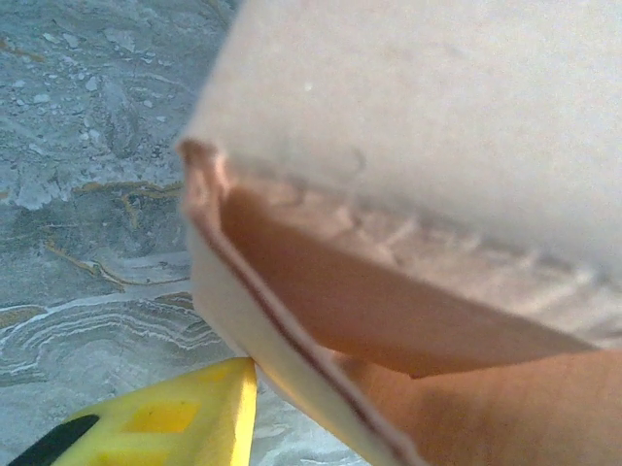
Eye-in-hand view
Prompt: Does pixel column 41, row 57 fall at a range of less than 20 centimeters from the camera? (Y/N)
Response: Y

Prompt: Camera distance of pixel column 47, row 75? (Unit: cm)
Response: roughly 12.4 centimeters

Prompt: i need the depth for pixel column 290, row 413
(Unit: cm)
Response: roughly 12.8 centimeters

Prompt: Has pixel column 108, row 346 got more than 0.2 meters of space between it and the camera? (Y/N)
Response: N

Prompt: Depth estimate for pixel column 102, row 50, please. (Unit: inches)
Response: roughly 5.2 inches

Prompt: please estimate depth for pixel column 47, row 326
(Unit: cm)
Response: roughly 10.9 centimeters

